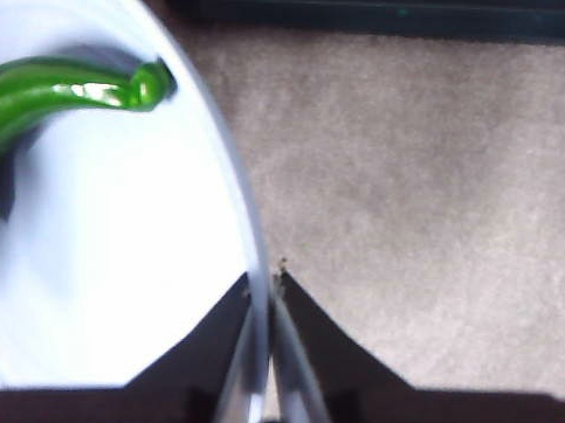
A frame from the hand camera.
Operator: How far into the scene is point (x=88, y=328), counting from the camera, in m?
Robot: Approx. 0.182 m.
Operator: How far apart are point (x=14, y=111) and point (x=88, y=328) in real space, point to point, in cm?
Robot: Approx. 7.7 cm.
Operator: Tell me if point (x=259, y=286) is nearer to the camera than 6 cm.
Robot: No.
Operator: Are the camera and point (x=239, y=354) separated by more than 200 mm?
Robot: No.
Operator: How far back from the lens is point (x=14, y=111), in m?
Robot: Approx. 0.156 m.
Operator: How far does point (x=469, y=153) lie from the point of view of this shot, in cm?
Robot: Approx. 20.5 cm.
